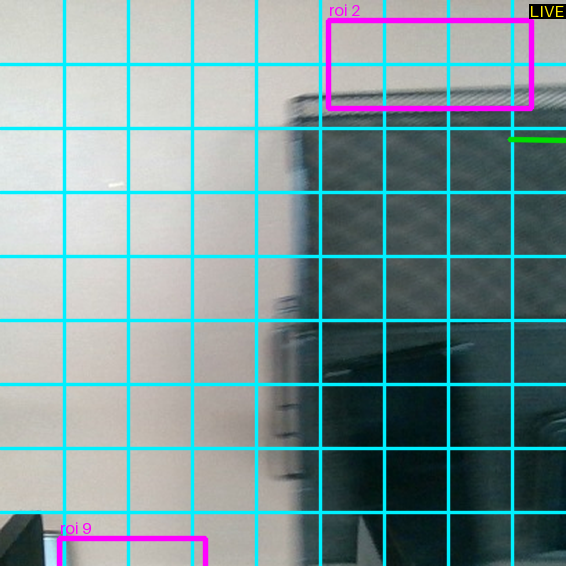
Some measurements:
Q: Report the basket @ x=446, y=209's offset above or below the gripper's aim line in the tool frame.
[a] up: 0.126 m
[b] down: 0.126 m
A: [a]
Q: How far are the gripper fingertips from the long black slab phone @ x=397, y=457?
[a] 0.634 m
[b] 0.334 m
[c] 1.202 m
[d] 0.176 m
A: [d]
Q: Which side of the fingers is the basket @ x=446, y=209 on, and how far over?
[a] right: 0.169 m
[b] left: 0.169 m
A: [a]
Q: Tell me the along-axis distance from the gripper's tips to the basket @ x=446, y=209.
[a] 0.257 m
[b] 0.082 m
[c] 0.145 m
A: [a]
